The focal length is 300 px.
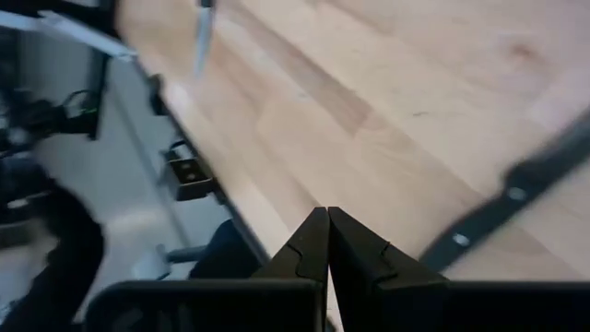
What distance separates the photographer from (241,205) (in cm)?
36.5

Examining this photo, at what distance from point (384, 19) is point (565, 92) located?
0.394 feet

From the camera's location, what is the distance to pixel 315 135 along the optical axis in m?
0.27

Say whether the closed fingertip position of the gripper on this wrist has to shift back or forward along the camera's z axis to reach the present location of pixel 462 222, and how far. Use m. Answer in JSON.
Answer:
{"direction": "forward", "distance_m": 0.078}

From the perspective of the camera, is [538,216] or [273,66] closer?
[538,216]

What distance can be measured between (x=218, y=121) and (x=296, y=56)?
154 mm

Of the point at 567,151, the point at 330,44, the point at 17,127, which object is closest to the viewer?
the point at 567,151

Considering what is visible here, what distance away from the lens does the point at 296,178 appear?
0.29 m

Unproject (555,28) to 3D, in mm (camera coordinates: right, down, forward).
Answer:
(134, -72, 150)

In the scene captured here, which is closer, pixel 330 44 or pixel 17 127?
pixel 330 44

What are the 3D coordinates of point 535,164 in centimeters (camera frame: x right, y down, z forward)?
(13.3, -0.1, 16.1)

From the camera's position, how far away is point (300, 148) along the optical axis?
285 millimetres

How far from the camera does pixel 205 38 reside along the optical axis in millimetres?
387

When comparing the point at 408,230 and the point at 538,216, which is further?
the point at 408,230

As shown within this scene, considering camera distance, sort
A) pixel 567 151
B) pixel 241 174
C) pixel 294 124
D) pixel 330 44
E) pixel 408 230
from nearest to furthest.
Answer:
pixel 567 151, pixel 408 230, pixel 330 44, pixel 294 124, pixel 241 174

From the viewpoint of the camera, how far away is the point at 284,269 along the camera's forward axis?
60 millimetres

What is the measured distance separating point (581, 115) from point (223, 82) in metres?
0.33

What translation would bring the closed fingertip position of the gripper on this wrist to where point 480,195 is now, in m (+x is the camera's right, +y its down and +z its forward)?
(0.105, 0.000, 0.072)

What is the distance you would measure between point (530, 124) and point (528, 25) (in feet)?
0.18

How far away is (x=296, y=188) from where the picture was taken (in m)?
0.30

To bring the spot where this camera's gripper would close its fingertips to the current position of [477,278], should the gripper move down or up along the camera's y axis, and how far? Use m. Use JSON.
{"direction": "down", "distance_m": 0.054}

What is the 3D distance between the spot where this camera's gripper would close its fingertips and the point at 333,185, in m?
0.15

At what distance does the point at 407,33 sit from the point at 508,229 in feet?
0.47

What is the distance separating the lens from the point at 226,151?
37.7cm

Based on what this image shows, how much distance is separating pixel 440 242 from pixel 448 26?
141 mm

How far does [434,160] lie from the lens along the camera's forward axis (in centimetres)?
20.0

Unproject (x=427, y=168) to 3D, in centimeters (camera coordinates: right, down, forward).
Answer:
(9.1, 0.1, 20.3)
